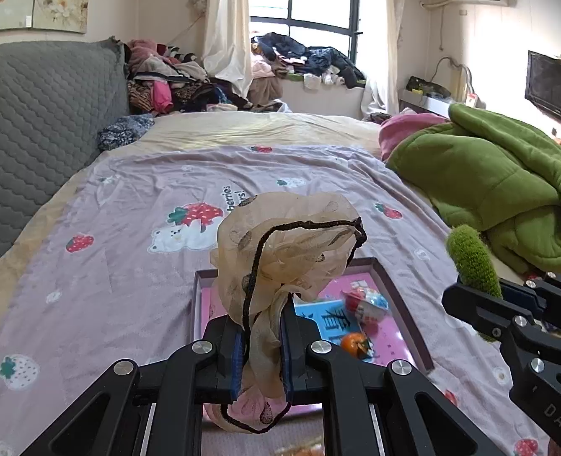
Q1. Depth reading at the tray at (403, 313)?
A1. 342 millimeters

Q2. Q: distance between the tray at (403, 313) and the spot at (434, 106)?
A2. 2795 millimeters

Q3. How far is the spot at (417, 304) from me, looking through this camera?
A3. 379 millimeters

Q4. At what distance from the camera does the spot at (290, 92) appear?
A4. 2466 millimeters

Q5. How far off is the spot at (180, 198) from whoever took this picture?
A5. 572 millimeters

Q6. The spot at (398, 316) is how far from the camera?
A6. 349 millimeters

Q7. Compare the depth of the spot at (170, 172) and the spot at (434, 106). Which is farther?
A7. The spot at (434, 106)

